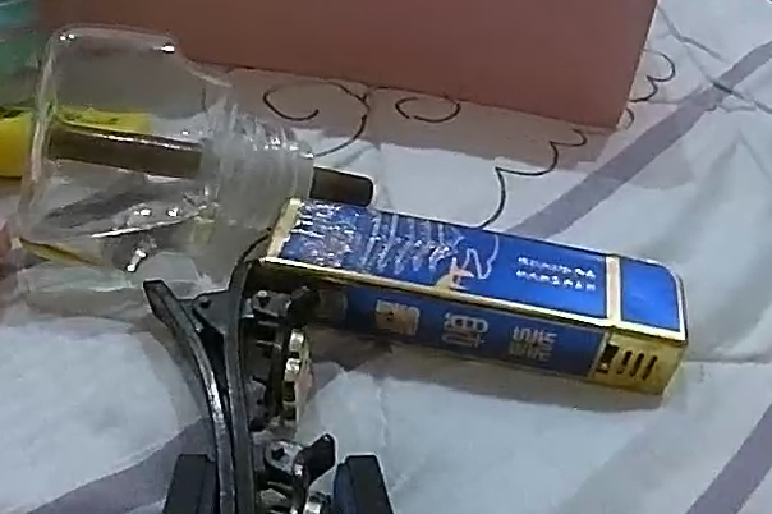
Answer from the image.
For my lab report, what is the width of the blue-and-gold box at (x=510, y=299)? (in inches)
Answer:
0.9 inches
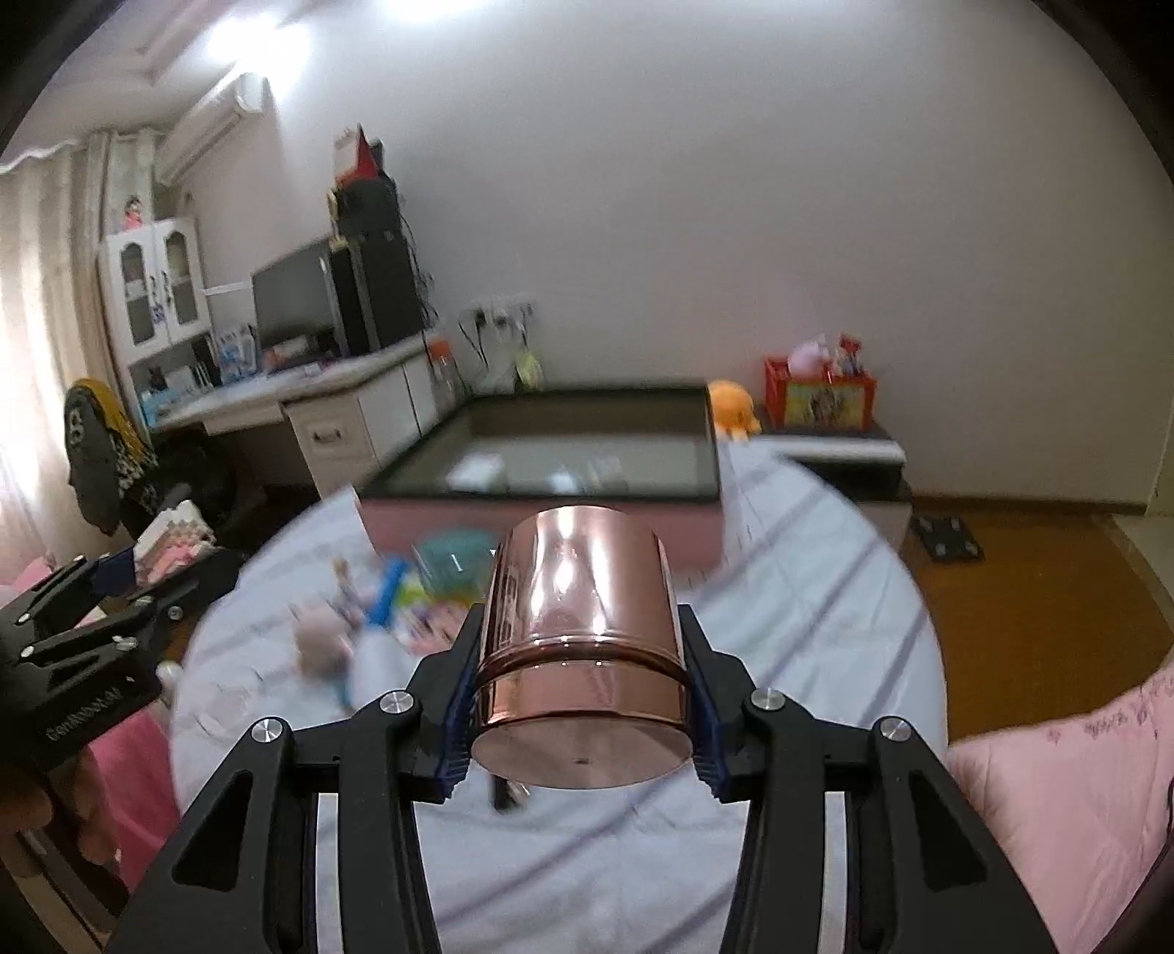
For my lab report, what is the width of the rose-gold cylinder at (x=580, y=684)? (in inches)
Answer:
1.7 inches
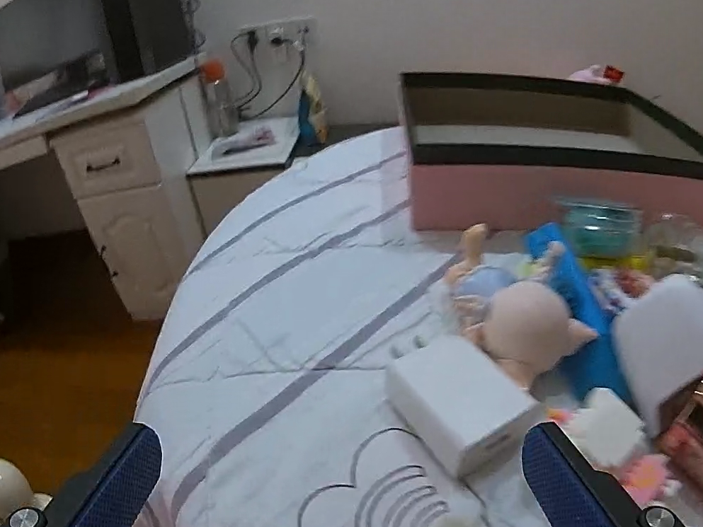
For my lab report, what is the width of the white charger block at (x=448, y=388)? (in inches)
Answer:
1.6 inches
